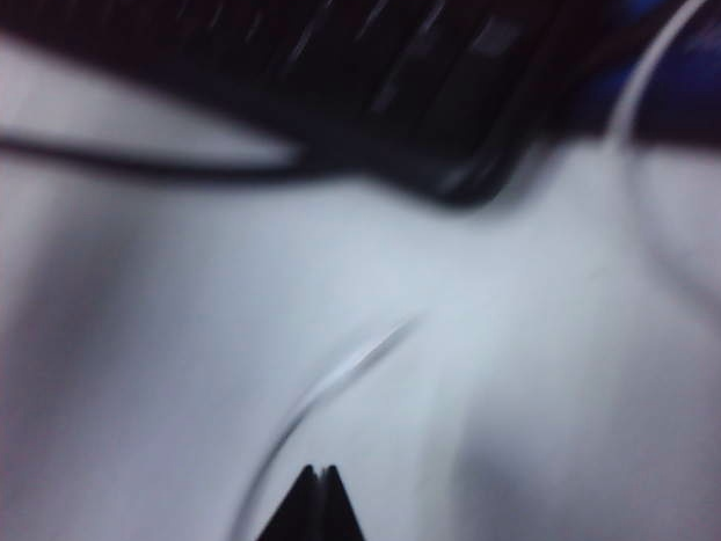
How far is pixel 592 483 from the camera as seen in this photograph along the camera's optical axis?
138 mm

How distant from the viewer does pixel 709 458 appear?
13.2 cm

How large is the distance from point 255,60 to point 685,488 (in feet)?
0.570

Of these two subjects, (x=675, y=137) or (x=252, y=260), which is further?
(x=252, y=260)

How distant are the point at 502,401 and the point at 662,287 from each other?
0.055 metres

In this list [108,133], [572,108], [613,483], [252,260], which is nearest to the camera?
[613,483]

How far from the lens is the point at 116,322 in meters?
0.200

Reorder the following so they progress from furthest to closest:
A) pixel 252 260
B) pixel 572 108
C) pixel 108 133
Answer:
pixel 108 133
pixel 252 260
pixel 572 108

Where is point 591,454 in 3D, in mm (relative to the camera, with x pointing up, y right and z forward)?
(-49, 61, 140)

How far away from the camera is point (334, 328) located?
6.81 inches

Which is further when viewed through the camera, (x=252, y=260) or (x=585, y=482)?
(x=252, y=260)

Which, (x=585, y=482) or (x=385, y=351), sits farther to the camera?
(x=385, y=351)

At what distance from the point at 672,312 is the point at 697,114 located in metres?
0.057

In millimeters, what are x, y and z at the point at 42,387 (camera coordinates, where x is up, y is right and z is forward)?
(-44, -119, 200)

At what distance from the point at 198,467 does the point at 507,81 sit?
14.9 centimetres

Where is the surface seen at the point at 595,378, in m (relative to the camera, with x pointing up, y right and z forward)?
(-0.030, 0.065, 0.145)

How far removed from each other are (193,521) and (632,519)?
0.126m

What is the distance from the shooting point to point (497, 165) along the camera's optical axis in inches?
5.77

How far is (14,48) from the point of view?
0.272m

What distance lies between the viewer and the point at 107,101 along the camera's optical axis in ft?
0.783

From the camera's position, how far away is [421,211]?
17.6 cm

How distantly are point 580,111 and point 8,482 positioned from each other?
0.762ft

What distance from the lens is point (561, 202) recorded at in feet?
0.533
